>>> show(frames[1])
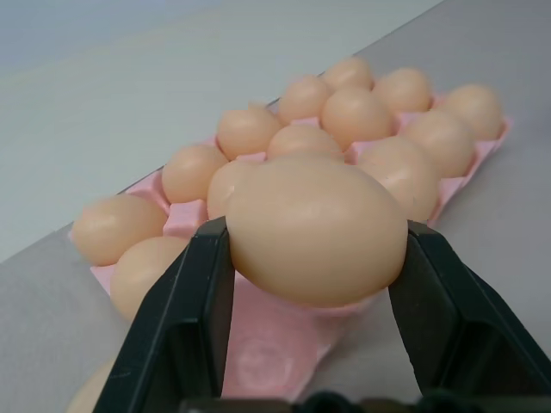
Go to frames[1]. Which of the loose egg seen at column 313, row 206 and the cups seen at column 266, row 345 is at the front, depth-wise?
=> The loose egg.
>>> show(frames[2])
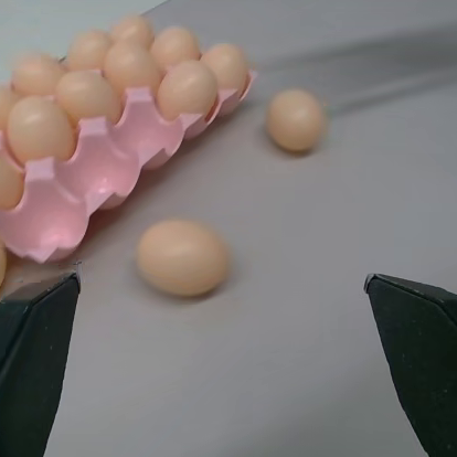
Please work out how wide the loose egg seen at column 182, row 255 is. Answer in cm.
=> 4.8 centimetres.
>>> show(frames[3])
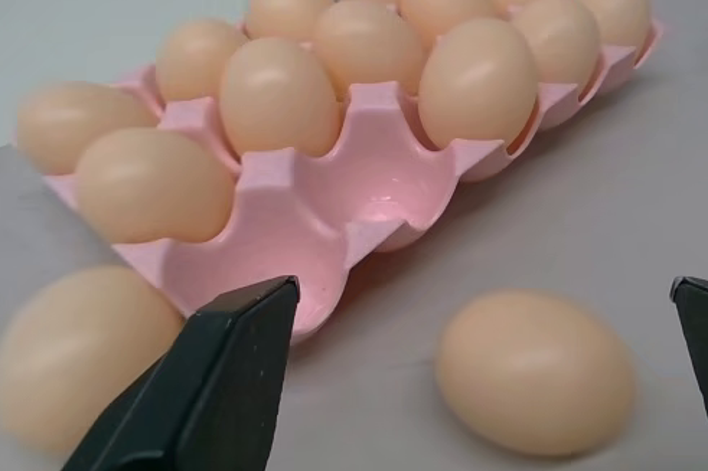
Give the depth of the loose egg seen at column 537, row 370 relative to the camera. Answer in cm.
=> 12.5 centimetres.
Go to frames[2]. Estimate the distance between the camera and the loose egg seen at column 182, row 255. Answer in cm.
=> 20.9 centimetres.
